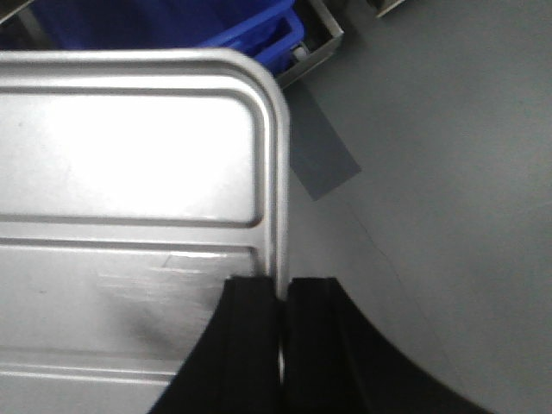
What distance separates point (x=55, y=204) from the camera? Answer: Close to 4.8 inches.
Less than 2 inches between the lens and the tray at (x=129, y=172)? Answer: No.
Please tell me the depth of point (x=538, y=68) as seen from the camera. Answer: Point (x=538, y=68) sits about 39.2 inches away.
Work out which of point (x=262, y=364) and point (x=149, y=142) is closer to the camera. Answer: Point (x=262, y=364) sits closer.
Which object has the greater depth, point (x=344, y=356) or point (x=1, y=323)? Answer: I'd go with point (x=1, y=323).
